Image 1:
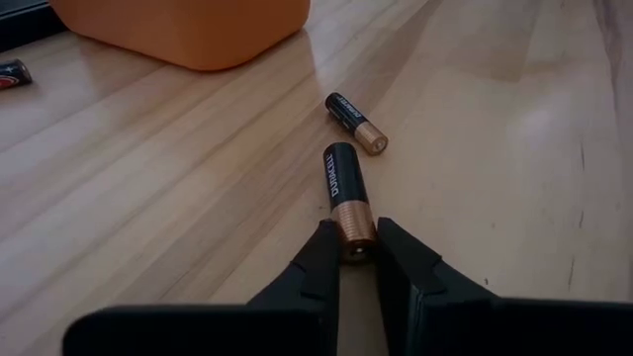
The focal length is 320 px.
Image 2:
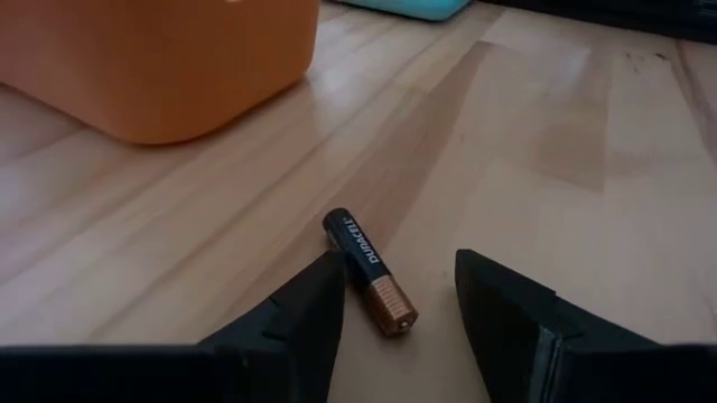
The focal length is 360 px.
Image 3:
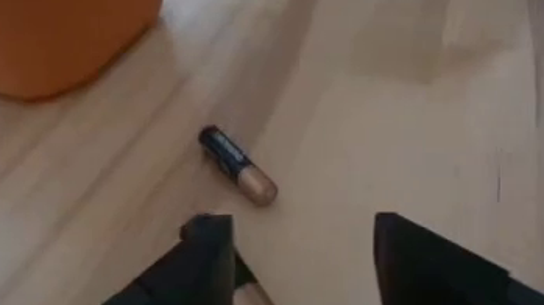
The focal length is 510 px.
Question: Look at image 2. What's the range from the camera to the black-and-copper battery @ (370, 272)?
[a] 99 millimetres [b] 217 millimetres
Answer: a

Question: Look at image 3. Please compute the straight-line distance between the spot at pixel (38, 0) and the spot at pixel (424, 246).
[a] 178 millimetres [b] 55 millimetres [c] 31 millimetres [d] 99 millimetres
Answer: a

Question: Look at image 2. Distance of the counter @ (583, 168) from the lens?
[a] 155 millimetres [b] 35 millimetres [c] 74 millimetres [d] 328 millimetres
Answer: a

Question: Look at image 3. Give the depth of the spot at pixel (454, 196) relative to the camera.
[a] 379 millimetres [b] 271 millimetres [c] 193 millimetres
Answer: c

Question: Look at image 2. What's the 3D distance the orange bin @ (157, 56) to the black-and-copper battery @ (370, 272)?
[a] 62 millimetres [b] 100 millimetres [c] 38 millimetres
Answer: b

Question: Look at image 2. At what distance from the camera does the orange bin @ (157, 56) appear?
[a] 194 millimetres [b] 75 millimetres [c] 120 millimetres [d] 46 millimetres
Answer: c

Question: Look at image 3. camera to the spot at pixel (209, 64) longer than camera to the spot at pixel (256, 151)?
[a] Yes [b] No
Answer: a

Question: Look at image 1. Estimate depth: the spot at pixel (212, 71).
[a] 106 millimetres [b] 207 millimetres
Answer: b

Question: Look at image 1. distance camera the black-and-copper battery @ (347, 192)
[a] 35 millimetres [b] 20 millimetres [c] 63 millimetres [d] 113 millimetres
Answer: d

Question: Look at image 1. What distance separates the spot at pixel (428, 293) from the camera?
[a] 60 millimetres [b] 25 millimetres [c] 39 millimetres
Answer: a

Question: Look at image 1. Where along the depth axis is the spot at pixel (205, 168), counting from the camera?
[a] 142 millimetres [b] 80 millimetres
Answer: a

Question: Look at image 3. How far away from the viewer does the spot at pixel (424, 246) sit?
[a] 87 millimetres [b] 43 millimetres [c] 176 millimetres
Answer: a

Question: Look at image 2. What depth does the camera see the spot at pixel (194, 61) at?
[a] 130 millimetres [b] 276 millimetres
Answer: a

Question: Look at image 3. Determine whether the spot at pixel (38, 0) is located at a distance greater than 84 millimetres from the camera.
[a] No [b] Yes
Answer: b

